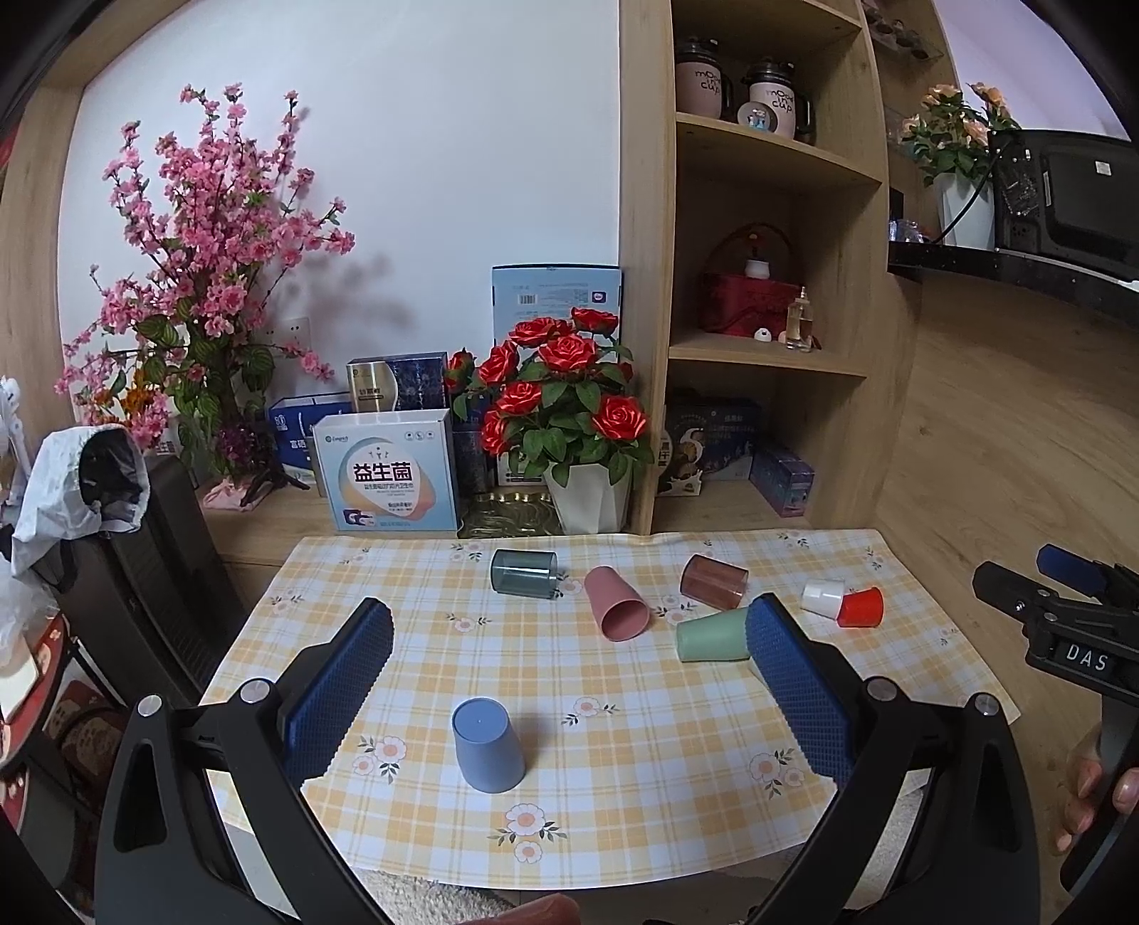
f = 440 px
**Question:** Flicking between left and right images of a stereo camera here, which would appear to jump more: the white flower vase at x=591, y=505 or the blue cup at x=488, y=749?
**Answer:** the blue cup

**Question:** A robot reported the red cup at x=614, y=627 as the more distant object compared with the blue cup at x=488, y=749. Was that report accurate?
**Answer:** yes

